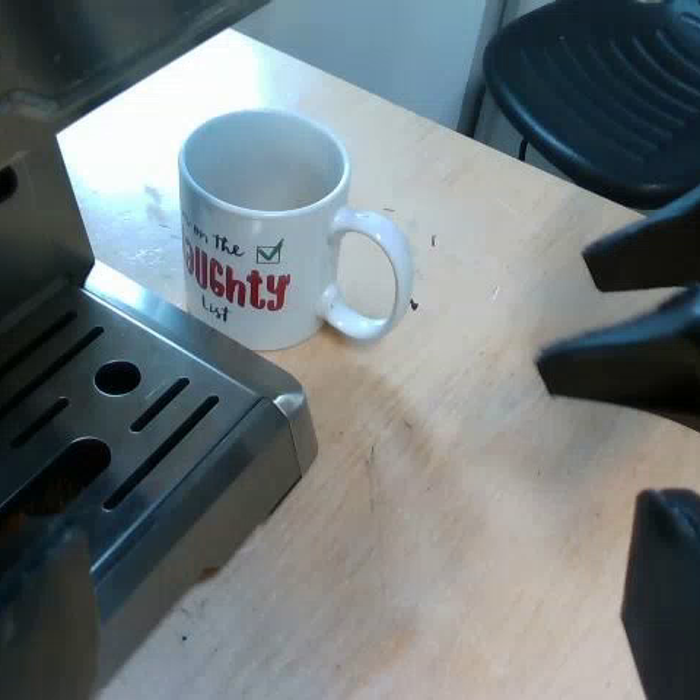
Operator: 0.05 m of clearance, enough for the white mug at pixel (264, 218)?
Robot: no
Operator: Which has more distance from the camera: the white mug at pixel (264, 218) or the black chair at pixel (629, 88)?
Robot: black chair
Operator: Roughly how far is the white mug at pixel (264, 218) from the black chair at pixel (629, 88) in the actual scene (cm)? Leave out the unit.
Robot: 79.1
